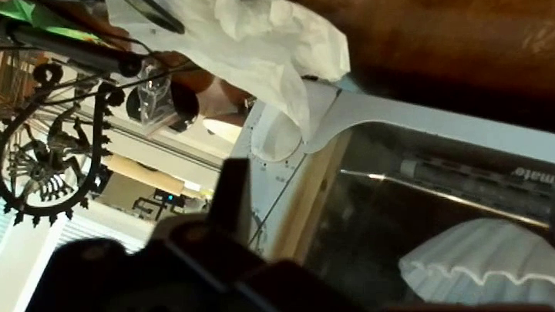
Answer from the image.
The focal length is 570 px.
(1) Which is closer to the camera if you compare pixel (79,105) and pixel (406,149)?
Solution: pixel (406,149)
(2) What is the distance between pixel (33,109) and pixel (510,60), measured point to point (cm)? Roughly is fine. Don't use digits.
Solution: fifty-three centimetres
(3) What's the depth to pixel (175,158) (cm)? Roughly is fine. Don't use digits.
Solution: one hundred ninety-eight centimetres
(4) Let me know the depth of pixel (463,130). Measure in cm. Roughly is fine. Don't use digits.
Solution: thirty-three centimetres
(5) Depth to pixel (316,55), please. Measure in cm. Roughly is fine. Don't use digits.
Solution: thirty-two centimetres
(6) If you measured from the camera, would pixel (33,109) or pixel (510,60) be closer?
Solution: pixel (510,60)
